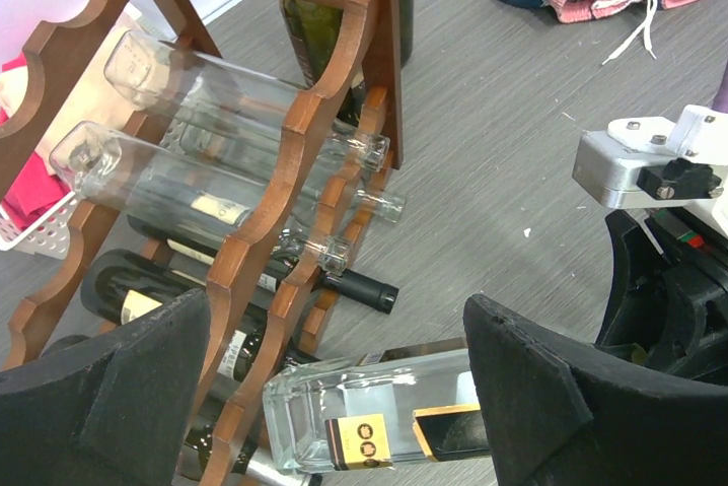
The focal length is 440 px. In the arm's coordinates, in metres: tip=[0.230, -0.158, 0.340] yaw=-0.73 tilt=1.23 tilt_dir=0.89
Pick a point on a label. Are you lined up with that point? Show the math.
Label: at (359, 445)
Spot straight below the gripper: (370, 350)
Offset right in the image ≈ -0.008 m
Offset up in the image ≈ -0.057 m
Image right, in the arm's axes = (cos(yaw), sin(yaw)) = (cos(-0.73), sin(-0.73)) = (0.745, -0.667)
Image up, in the arm's axes = (-sin(yaw), cos(yaw)) = (0.667, 0.745)
Move = offset right × image right + offset up × image up = -0.008 × (0.745, -0.667) + (-0.057) × (0.667, 0.745) = (-0.044, -0.037) m
Target = tip + move = (0.230, -0.158) + (-0.044, -0.037) = (0.186, -0.195) m
Distance to move = √((-0.044)² + (-0.037)²) = 0.057 m
Lined up (within 0.02 m)? 0.057 ≥ 0.02, so no
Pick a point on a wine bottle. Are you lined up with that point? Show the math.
Wine bottle: at (129, 284)
Spot straight below the gripper: (370, 350)
Offset right in the image ≈ -0.245 m
Offset up in the image ≈ 0.077 m
Image right, in the arm's axes = (cos(yaw), sin(yaw)) = (cos(-0.73), sin(-0.73)) = (0.745, -0.667)
Image up, in the arm's axes = (-sin(yaw), cos(yaw)) = (0.667, 0.745)
Move = offset right × image right + offset up × image up = -0.245 × (0.745, -0.667) + 0.077 × (0.667, 0.745) = (-0.131, 0.221) m
Target = tip + move = (0.230, -0.158) + (-0.131, 0.221) = (0.099, 0.063) m
Distance to move = √((-0.131)² + 0.221²) = 0.257 m
Lined up (within 0.02 m)? 0.257 ≥ 0.02, so no
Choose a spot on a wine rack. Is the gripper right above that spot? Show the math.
Wine rack: at (60, 46)
Spot straight below the gripper: (370, 350)
Offset right in the image ≈ -0.210 m
Offset up in the image ≈ 0.204 m
Image right, in the arm's axes = (cos(yaw), sin(yaw)) = (cos(-0.73), sin(-0.73)) = (0.745, -0.667)
Image up, in the arm's axes = (-sin(yaw), cos(yaw)) = (0.667, 0.745)
Move = offset right × image right + offset up × image up = -0.210 × (0.745, -0.667) + 0.204 × (0.667, 0.745) = (-0.020, 0.292) m
Target = tip + move = (0.230, -0.158) + (-0.020, 0.292) = (0.210, 0.134) m
Distance to move = √((-0.020)² + 0.292²) = 0.293 m
Lined up (within 0.02 m)? 0.293 ≥ 0.02, so no
